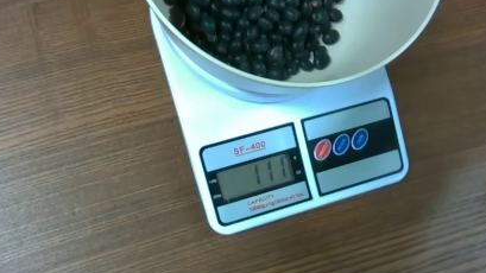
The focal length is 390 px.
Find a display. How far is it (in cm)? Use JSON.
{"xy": [266, 173], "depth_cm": 26.4}
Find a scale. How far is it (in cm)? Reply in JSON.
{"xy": [290, 154], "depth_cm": 26.5}
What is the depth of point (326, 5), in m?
0.24
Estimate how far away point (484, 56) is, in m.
0.31
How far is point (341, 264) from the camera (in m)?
0.29
